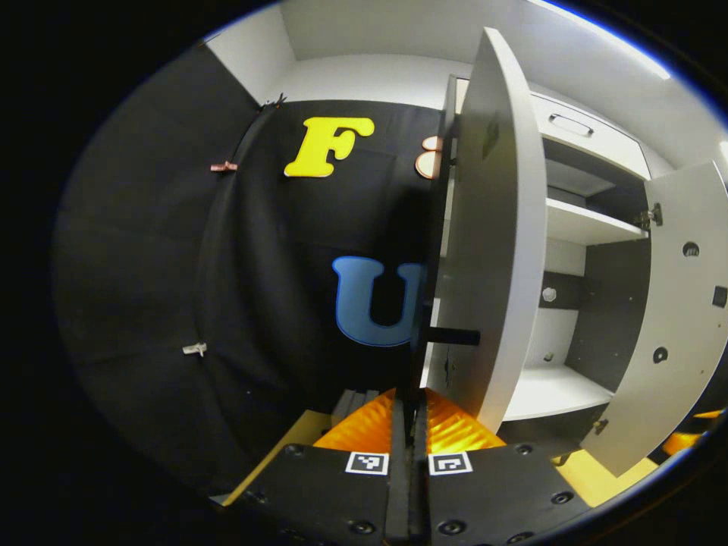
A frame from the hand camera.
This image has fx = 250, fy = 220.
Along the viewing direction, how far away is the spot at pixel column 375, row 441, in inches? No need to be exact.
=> 3 inches.
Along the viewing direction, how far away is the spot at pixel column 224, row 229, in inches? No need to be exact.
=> 21 inches.
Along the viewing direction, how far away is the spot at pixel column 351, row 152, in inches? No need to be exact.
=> 19 inches.
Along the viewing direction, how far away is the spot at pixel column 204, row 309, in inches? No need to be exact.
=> 22 inches.
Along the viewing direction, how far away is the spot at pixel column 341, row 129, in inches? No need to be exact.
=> 19 inches.
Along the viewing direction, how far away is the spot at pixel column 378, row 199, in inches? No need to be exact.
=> 18 inches.
